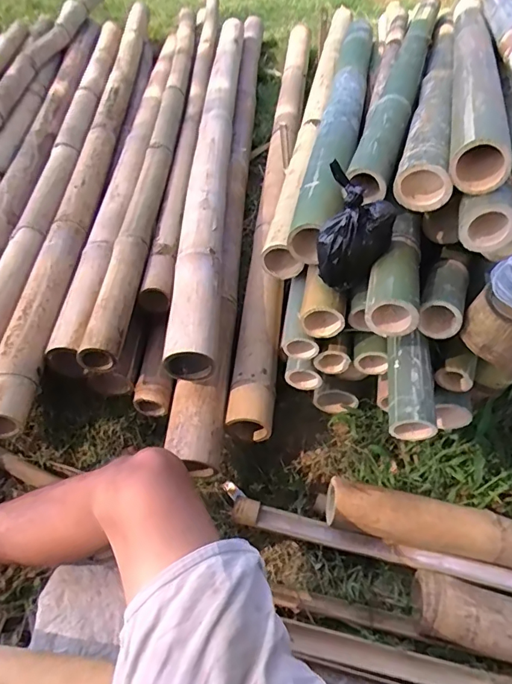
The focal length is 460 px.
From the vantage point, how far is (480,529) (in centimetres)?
73.6

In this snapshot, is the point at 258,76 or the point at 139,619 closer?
the point at 139,619

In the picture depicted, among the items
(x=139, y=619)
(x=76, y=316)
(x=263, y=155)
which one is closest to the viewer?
(x=139, y=619)

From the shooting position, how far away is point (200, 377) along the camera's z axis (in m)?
0.748

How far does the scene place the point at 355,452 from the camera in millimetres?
844

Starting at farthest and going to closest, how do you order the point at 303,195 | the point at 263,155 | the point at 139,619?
the point at 263,155
the point at 303,195
the point at 139,619

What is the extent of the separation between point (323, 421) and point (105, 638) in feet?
1.616

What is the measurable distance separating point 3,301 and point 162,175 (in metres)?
0.447

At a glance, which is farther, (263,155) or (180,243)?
(263,155)

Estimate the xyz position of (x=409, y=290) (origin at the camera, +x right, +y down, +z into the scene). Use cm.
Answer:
(18.7, -6.3, 56.4)

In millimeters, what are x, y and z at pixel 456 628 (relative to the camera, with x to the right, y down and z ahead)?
(282, 402, 652)

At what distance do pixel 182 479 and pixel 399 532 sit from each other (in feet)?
1.299

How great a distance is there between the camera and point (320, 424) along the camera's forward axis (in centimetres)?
89.0

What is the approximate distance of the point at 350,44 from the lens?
1128 mm

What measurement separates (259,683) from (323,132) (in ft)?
2.620

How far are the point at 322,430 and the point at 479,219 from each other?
1.572ft

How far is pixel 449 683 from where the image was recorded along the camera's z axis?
664mm

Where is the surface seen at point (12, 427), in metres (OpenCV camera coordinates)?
(-0.365, 0.128, 0.696)

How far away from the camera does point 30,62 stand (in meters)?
1.315

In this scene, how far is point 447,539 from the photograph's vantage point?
0.739m

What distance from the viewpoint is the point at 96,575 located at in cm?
65.9

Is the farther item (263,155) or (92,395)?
(263,155)

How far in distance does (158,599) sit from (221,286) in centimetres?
51.9
